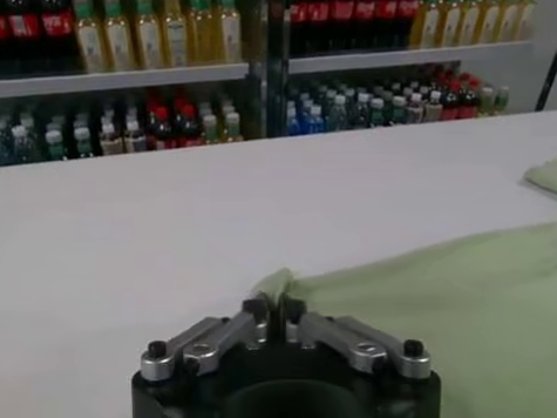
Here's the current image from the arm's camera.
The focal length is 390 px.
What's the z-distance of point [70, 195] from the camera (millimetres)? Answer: 333 mm
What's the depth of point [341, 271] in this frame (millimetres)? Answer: 262 mm
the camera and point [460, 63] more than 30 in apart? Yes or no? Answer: yes
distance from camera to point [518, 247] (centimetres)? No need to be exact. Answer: 29 cm
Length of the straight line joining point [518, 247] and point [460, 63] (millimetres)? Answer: 1596 mm
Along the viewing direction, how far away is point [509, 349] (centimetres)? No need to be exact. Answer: 22 cm
